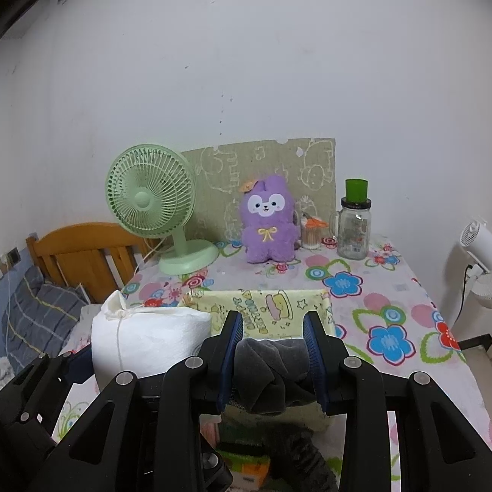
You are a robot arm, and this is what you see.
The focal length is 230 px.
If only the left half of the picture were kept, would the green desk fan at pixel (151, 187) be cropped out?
no
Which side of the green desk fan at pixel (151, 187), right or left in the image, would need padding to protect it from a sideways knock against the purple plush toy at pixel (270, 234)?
right
